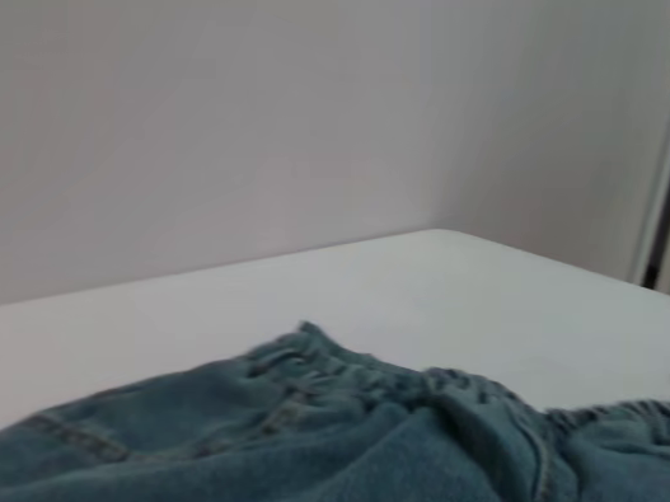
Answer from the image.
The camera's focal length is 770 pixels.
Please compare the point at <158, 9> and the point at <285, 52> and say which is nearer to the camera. point at <158, 9>
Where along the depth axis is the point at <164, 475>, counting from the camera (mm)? 261
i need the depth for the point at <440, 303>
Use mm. 541
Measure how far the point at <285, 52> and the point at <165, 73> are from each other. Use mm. 106
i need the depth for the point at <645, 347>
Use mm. 499
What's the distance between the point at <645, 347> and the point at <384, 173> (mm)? 278
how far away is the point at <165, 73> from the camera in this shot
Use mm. 486
